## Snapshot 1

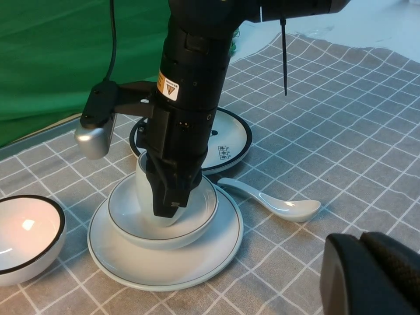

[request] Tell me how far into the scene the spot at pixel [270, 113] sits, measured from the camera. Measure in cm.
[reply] 71.3
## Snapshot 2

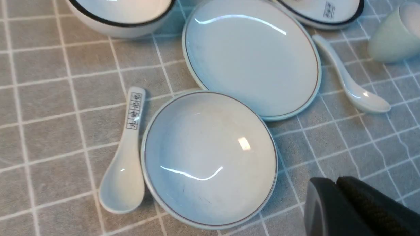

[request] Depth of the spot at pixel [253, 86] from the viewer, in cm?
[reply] 36.4
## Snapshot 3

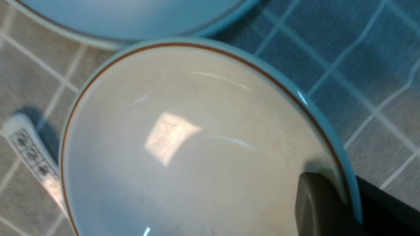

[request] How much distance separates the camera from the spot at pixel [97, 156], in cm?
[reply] 13.9
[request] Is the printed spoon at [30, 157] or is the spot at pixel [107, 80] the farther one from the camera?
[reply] printed spoon at [30, 157]
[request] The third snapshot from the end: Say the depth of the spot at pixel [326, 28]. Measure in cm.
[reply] 104.8
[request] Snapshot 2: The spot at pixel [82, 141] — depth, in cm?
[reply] 28.7
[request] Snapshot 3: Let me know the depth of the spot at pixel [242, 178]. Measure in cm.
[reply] 13.0
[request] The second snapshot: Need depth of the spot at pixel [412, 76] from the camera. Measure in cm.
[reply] 47.5
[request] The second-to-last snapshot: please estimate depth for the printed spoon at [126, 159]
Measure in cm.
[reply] 28.8
